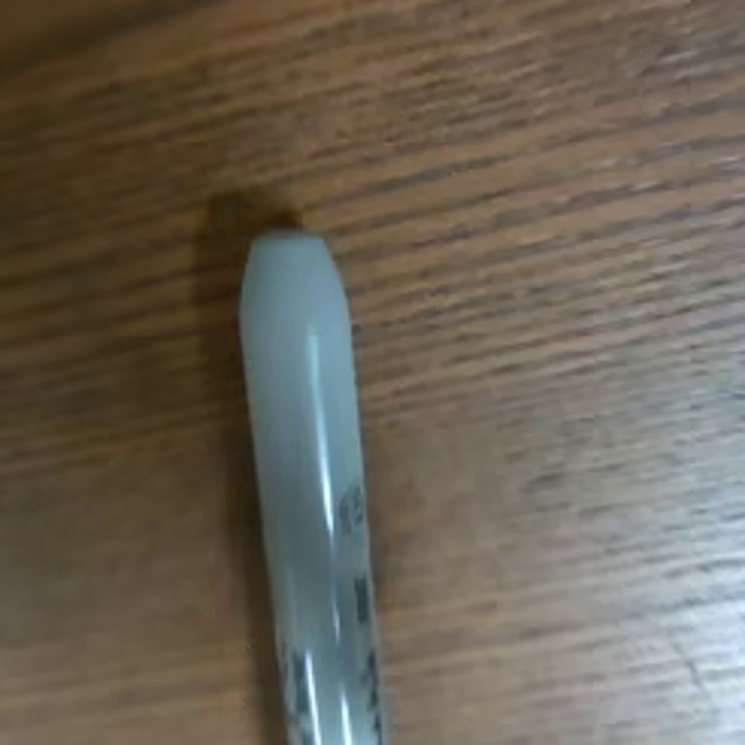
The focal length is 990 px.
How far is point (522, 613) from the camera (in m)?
0.117
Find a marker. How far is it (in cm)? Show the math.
Position in the image: (298, 370)
Opposite edges: (278, 640), (377, 630)
Size in the image = √((377 - 278)² + (640 - 630)²) = 100 px
Physical size ≈ 1.1 cm
Distance from the camera = focal length × physical size / size in the image = 990 × 1.1 / 100 = 10.9 cm
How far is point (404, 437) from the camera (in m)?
0.109
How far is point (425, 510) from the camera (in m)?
0.112
